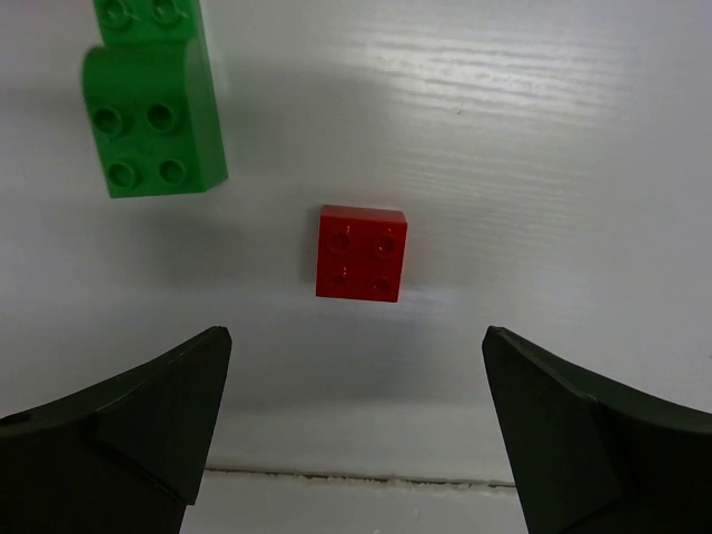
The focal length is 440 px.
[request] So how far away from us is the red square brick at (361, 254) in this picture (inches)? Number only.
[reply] 6
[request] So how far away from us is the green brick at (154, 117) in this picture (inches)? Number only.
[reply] 5
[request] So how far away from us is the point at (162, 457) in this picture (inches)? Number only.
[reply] 4
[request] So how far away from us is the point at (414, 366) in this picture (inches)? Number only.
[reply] 8
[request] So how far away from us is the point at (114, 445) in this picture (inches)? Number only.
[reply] 3
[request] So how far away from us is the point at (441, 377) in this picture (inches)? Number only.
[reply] 8
